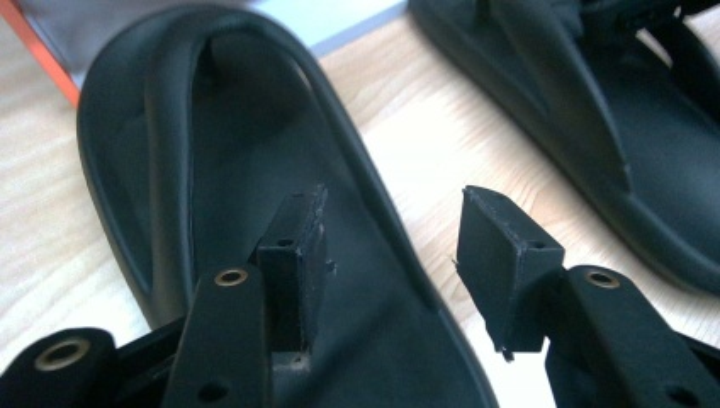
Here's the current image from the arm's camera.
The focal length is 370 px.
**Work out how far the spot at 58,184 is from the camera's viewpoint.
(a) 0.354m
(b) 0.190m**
b

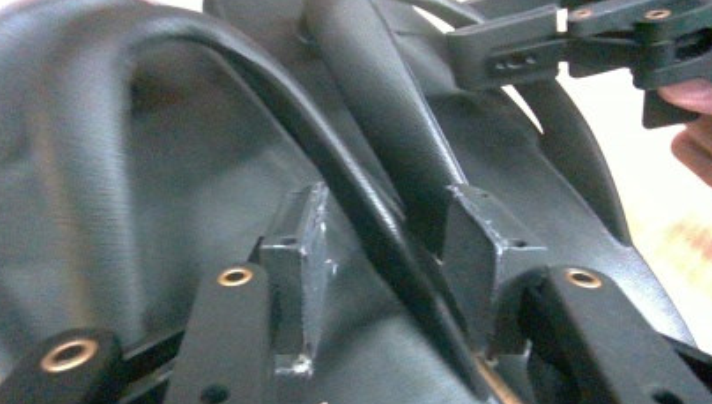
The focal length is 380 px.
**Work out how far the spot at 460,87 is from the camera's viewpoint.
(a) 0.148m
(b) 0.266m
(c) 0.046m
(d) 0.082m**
a

